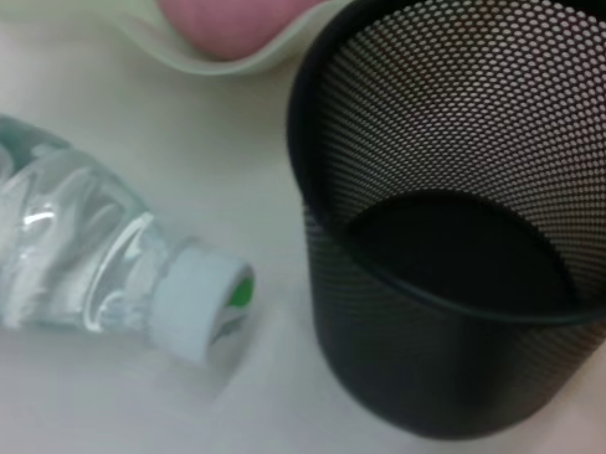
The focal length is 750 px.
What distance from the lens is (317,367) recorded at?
0.747ft

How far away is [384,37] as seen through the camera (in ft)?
0.55

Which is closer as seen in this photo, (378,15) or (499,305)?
(378,15)

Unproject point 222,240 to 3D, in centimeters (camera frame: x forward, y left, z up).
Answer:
(24.9, 2.7, -0.4)

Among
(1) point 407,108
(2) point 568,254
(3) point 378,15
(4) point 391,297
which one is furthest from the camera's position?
(2) point 568,254

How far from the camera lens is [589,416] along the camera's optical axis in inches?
8.54

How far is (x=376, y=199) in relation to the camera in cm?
23.7

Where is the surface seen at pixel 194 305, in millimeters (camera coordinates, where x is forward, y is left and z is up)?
(194, 28, -20)

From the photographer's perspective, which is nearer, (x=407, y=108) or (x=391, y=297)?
(x=391, y=297)

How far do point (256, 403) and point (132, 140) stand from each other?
4.19 inches

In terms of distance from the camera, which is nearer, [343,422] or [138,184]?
[343,422]

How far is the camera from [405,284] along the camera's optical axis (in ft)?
0.43

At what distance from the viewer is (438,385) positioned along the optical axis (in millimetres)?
173

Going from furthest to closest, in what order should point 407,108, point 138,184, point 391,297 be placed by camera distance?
1. point 138,184
2. point 407,108
3. point 391,297

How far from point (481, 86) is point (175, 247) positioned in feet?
0.29

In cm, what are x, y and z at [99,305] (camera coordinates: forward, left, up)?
(20.4, 5.5, -2.1)

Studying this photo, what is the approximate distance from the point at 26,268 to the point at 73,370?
4.6 centimetres

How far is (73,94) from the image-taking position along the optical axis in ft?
0.92

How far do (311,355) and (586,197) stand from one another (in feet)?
0.30

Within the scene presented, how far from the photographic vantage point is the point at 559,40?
0.17 meters

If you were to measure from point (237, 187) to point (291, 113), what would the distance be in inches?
4.49

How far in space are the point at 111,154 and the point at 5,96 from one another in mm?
51

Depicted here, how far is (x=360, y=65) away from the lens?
170 mm
